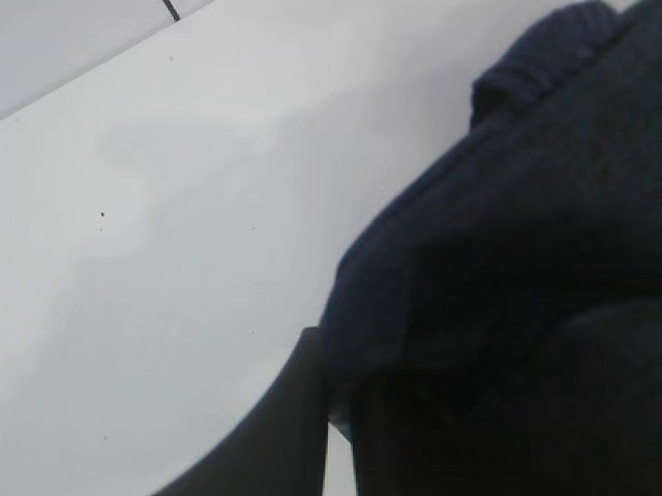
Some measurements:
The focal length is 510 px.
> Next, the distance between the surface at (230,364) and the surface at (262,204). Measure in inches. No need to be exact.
About 3 inches apart.
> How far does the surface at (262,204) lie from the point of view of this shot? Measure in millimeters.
259 millimeters from the camera.
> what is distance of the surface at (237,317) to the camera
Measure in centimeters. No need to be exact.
Depth: 23 centimeters.
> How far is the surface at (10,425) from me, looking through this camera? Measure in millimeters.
It's 229 millimeters away.
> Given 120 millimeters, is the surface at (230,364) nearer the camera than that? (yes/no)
no
